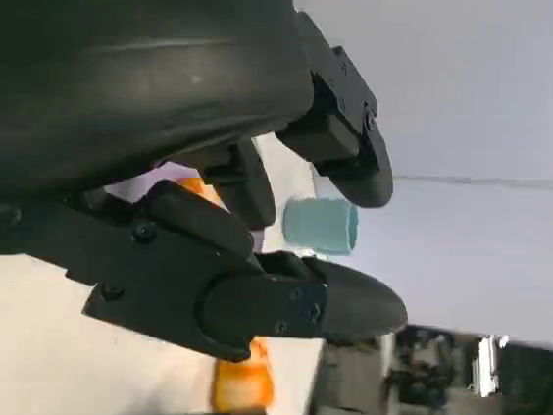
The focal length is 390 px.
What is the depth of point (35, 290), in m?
0.207
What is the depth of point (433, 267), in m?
0.678
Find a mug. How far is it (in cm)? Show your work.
Position in the image: (320, 225)
Edge pixels: (282, 226), (358, 226)
Apparent span = 358 - 282 = 76 px
Physical span ~ 11.0 cm
Depth = focal length * physical span / apparent span = 390 * 11.0 / 76 = 56.4 cm
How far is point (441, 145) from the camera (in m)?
0.545
